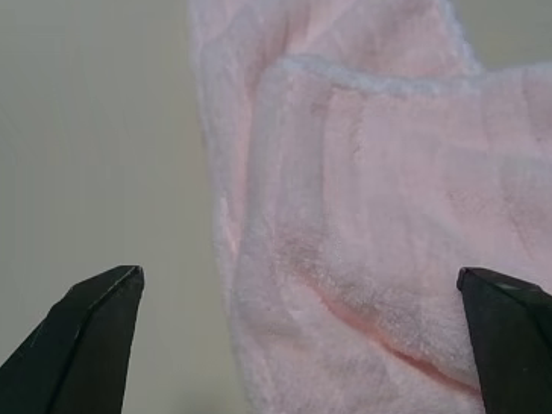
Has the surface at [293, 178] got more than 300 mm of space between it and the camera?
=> no
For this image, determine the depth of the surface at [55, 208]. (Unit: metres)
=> 0.192 m
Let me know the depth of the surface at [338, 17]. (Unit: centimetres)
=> 26.1 cm
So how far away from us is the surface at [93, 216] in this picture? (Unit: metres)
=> 0.191 m
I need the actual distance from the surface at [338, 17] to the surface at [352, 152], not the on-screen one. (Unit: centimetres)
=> 10.5 cm
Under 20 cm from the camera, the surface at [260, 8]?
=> no
